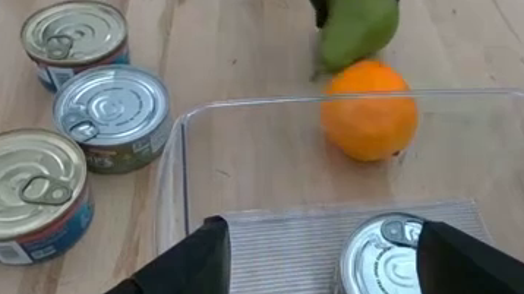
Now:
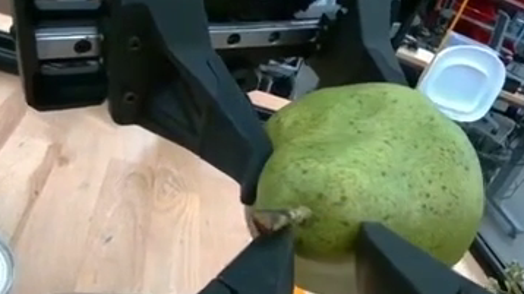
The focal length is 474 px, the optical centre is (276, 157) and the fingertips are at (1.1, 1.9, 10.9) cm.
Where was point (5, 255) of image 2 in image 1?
[158, 84]
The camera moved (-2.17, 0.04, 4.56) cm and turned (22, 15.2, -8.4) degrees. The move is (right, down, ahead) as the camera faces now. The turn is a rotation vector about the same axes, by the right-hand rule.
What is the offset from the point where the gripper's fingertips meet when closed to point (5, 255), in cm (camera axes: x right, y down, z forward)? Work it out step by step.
Same point in image 1: (158, 84)
Lens distortion: small, but the point shifts too little to triangulate reliably
Estimated depth: about 28.5 cm
Right of the camera: about -16.5 cm
Down from the camera: about 5.9 cm
Offset = (right, down, depth) - fingertips = (-16.5, 5.9, 28.5) - (1.1, 1.9, 10.9) = (-17.6, 4.0, 17.6) cm
Between the fingers? no
